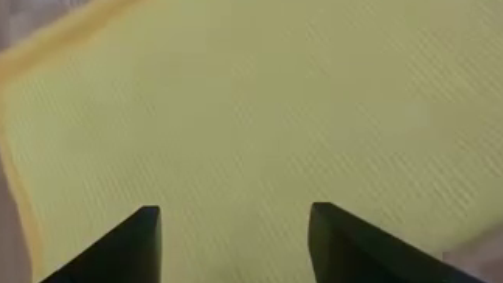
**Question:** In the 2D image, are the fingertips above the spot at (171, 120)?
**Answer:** No.

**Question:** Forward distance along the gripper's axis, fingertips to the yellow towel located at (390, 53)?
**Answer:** About 0.060 metres, forward only.

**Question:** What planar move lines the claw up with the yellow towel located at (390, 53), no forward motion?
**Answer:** Shift it 0.053 metres right and 0.027 metres up.

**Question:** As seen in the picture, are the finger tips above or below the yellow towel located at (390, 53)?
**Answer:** The finger tips appear below the yellow towel located at (390, 53) in the picture.

